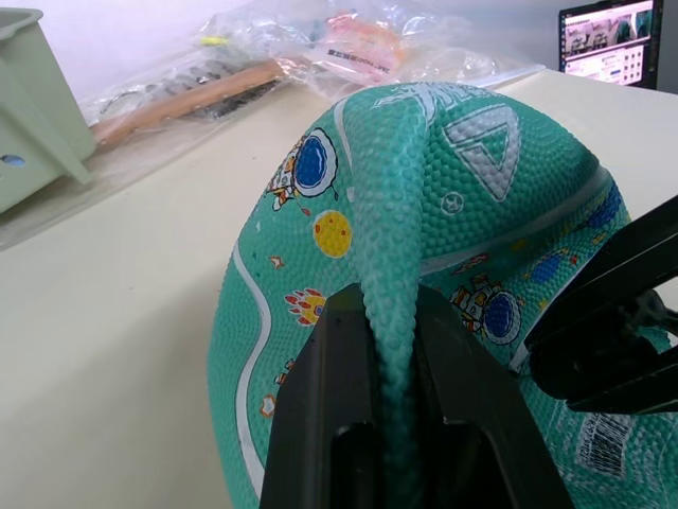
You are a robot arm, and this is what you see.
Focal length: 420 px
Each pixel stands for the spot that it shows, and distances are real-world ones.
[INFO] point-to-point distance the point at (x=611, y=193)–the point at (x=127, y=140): 0.400 m
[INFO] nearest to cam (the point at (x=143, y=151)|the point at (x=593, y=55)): The point at (x=143, y=151)
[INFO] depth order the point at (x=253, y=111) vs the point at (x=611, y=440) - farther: The point at (x=253, y=111)
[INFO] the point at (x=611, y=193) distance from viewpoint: 0.133 m
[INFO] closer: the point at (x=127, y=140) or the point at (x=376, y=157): The point at (x=376, y=157)
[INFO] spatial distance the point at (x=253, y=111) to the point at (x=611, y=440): 0.425 m
